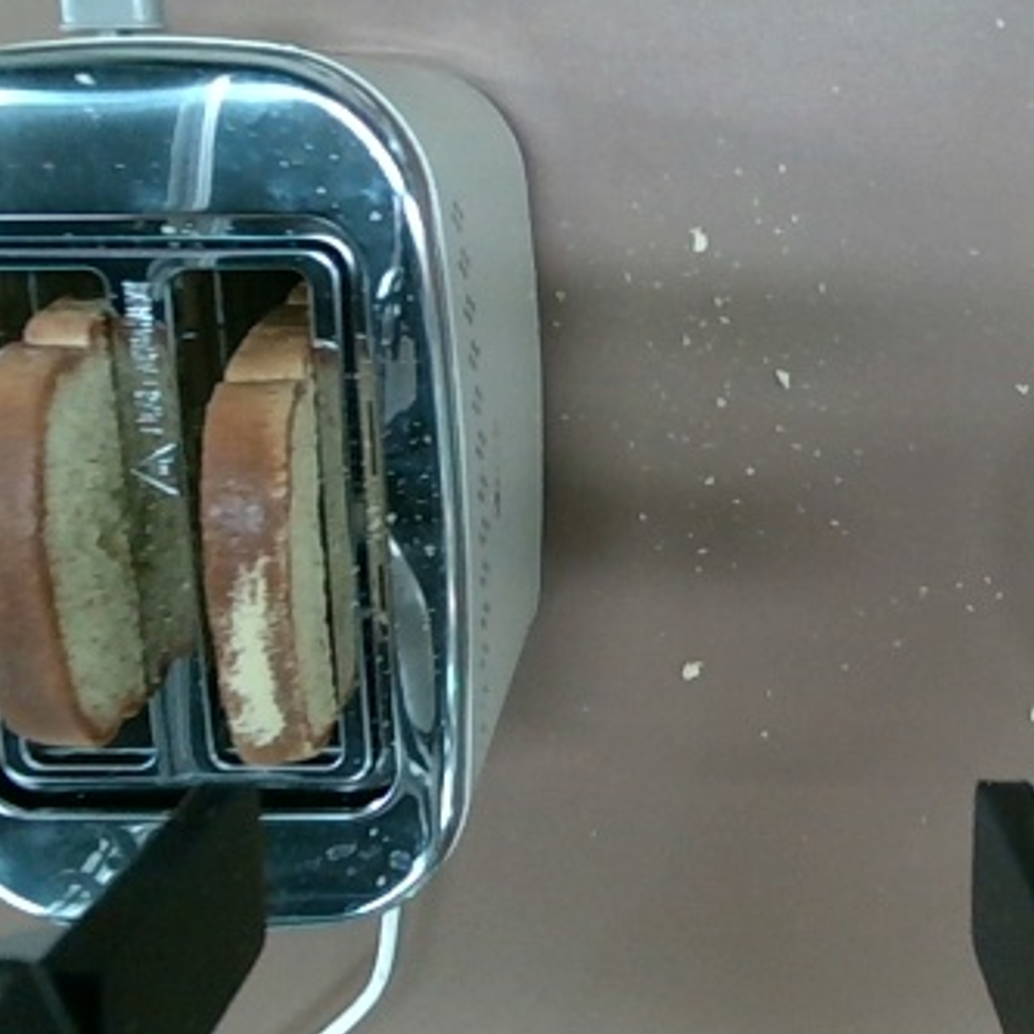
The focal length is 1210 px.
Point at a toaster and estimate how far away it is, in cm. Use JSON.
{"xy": [175, 181], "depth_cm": 29.4}
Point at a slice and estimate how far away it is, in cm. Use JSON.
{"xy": [45, 517], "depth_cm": 26.8}
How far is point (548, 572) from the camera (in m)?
0.51
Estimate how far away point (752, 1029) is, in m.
0.56
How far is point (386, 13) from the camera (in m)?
0.47
